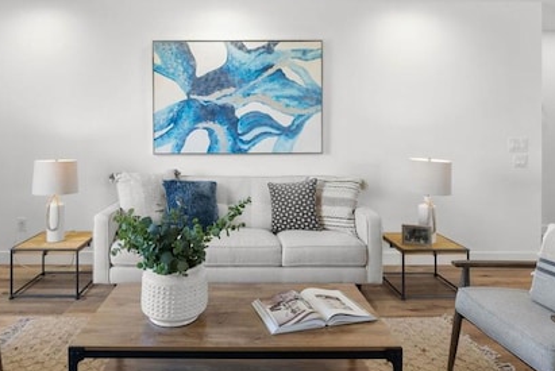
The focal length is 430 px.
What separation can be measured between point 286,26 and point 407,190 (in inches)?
77.1

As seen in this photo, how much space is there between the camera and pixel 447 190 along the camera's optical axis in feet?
12.2

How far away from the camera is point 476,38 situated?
166 inches

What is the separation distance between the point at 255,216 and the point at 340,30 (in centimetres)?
195

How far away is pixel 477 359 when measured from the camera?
8.62 feet

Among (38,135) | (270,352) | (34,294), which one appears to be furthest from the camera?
(38,135)

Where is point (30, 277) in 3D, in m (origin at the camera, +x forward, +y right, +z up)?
(3.68, -2.17, -0.80)

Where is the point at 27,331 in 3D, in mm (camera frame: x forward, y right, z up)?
(2721, -1608, -933)

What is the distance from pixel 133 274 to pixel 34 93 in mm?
2053

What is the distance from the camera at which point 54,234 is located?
10.9ft

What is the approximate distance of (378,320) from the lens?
2.02m

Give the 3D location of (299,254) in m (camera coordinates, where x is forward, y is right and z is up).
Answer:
(3.28, 0.15, -0.50)

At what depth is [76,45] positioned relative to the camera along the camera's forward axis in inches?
151

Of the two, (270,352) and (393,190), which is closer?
(270,352)

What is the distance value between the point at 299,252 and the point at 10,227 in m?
2.80

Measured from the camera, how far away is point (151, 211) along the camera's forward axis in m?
3.52

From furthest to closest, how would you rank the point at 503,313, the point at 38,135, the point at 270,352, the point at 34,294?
the point at 38,135 > the point at 34,294 > the point at 503,313 > the point at 270,352

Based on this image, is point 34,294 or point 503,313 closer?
point 503,313

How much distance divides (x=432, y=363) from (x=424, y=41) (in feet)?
9.60

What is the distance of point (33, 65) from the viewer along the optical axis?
3809 millimetres

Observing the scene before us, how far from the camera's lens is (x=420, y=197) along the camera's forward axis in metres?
4.31

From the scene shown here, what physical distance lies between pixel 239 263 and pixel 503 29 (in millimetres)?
3358
